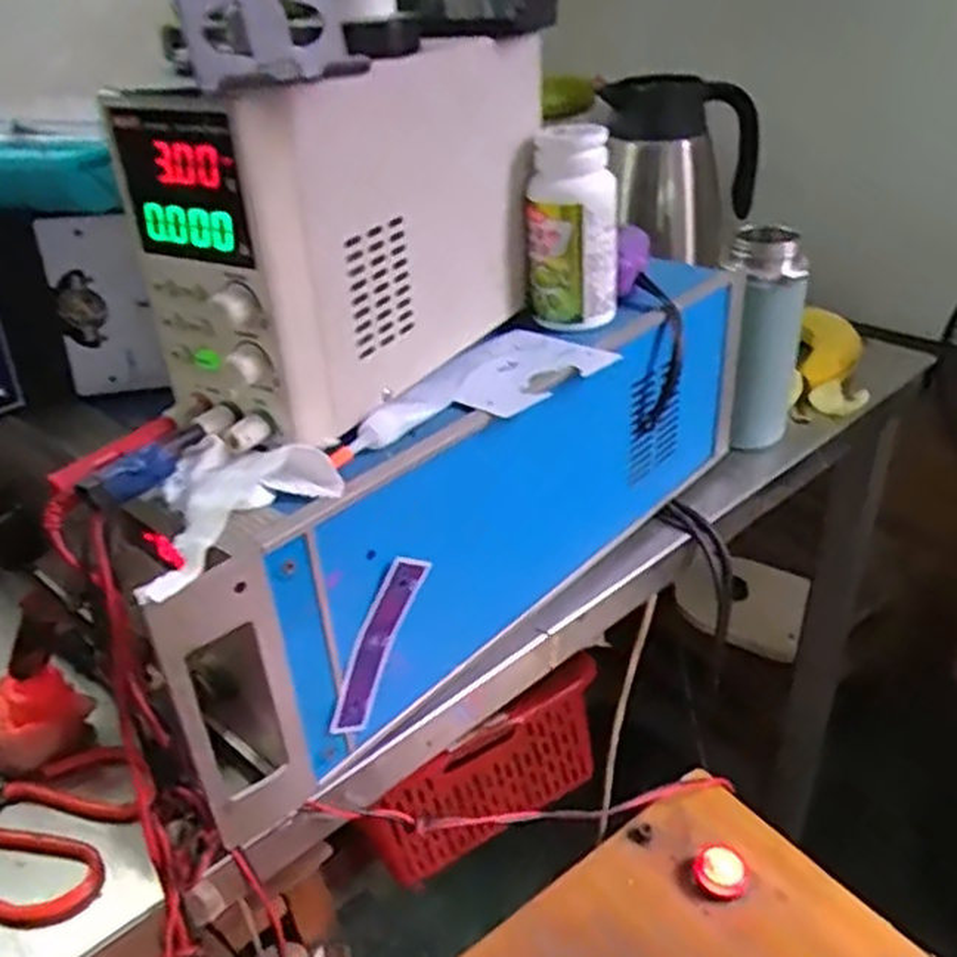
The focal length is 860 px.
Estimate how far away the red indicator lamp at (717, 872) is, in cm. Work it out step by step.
Opposite edges: (691, 872), (749, 872)
Actual size ≈ 3.4 cm
Size in the image = 749 - 691 = 58 px
Depth = focal length * actual size / size in the image = 860 * 3.4 / 58 = 50.4 cm
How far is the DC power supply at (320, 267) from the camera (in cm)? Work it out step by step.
Opposite edges: (103, 113), (541, 113)
Actual size ≈ 22.0 cm
Size in the image = 541 - 103 = 438 px
Depth = focal length * actual size / size in the image = 860 * 22.0 / 438 = 43.2 cm
